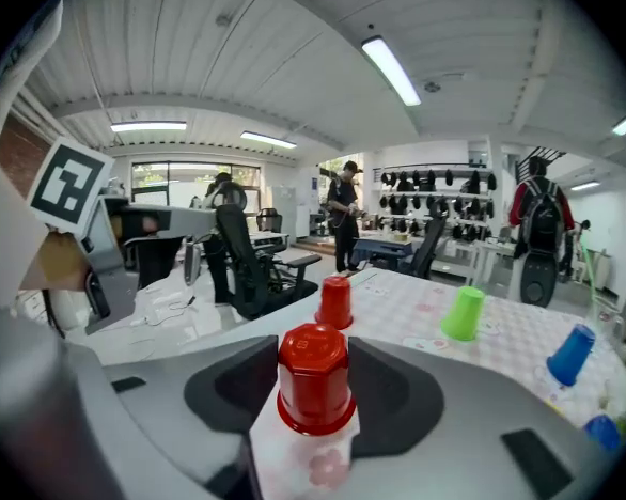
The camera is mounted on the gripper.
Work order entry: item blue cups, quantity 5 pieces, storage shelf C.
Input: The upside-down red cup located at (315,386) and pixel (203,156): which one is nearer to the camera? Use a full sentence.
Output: From the camera's viewpoint, the closer of the upside-down red cup located at (315,386) and pixel (203,156) is the upside-down red cup located at (315,386).
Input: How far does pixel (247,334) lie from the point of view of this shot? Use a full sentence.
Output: The distance from the camera to pixel (247,334) is 0.24 m.
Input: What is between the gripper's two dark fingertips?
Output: A red plastic cup
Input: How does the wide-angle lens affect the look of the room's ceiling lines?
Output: They look curved
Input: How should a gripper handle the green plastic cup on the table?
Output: Grip it gently by the sides so it isn't crushed or tipped over.
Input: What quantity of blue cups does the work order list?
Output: 5 pieces
